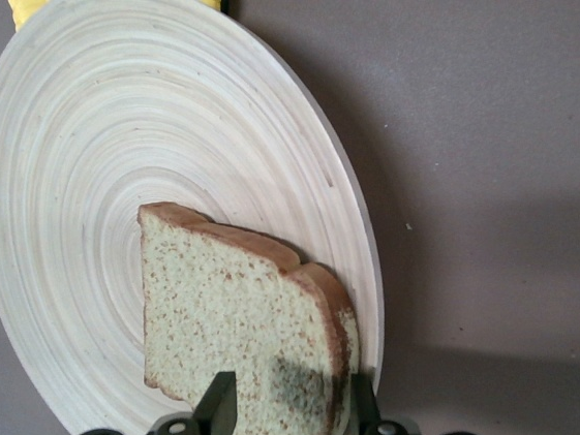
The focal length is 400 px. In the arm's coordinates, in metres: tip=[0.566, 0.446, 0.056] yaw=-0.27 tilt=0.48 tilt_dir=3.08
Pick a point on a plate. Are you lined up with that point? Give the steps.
Plate: pixel (144, 124)
Spot straight below the gripper: (307, 383)
Offset right in the image ≈ -0.123 m
Offset up in the image ≈ 0.117 m
Image right, in the arm's axes = (cos(yaw), sin(yaw)) = (cos(-0.27), sin(-0.27)) = (0.964, -0.267)
Image up, in the arm's axes = (-sin(yaw), cos(yaw)) = (0.267, 0.964)
Move = offset right × image right + offset up × image up = -0.123 × (0.964, -0.267) + 0.117 × (0.267, 0.964) = (-0.087, 0.146) m
New position = tip + move = (0.566, 0.446) + (-0.087, 0.146) = (0.479, 0.592) m
Distance to move = √((-0.087)² + 0.146²) = 0.170 m
Lined up (within 0.02 m)? 0.170 ≥ 0.02, so no
